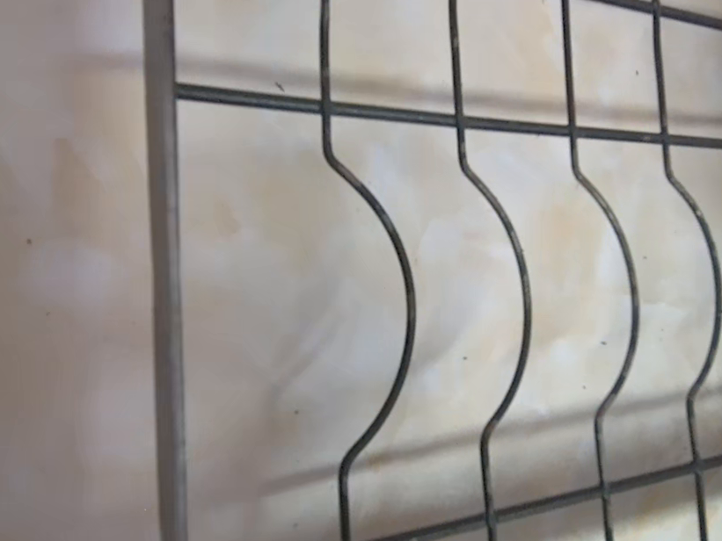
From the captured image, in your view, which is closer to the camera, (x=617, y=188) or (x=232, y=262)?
(x=232, y=262)

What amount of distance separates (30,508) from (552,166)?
0.478ft

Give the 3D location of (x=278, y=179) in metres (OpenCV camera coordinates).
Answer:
(-0.019, -0.020, 0.142)

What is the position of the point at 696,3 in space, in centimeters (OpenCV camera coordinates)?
(11.7, -8.7, 19.9)

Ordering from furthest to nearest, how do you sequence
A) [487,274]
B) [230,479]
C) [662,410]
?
[662,410]
[487,274]
[230,479]

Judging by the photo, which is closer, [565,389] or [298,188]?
[298,188]

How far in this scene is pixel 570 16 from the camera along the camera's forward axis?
0.171 meters

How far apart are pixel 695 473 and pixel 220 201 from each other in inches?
6.58

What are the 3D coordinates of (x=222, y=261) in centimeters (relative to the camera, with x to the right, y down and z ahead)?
(-3.1, -0.2, 13.7)

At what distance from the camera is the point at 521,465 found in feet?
0.520

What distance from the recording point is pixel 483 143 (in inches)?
6.17

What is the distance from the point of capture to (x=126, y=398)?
12.9 centimetres

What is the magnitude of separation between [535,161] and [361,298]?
62mm

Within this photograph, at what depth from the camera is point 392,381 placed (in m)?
0.148

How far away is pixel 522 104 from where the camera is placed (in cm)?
16.2

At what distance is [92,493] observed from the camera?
126 mm

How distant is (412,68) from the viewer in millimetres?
151

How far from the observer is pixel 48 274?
12.7 cm

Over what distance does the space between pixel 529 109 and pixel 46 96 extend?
116 mm

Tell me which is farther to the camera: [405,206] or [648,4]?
[648,4]

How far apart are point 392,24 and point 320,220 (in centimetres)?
5.0

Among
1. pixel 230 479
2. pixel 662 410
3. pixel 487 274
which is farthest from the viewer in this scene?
pixel 662 410
